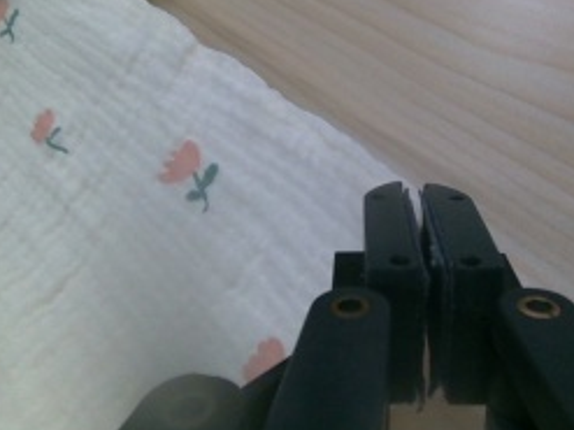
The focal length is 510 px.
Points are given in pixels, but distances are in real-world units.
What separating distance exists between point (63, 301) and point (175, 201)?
47 mm

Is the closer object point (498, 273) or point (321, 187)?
point (498, 273)

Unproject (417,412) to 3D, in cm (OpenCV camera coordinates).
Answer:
(2.9, 4.4, 11.0)

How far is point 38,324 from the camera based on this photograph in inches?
6.93

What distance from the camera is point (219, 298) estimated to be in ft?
0.472

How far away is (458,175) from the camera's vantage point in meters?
0.142

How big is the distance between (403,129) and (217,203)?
0.214 feet

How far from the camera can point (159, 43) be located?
222mm

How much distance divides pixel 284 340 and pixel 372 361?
63mm

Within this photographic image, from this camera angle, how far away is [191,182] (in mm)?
179

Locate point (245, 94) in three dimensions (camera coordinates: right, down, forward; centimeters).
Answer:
(-1.5, -4.5, 19.1)

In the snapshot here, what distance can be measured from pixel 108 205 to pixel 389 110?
4.12 inches

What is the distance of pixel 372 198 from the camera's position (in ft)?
0.323

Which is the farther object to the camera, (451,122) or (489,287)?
(451,122)

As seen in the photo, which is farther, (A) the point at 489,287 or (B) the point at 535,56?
(B) the point at 535,56

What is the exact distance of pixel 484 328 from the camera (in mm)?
73

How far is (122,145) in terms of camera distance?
202 millimetres
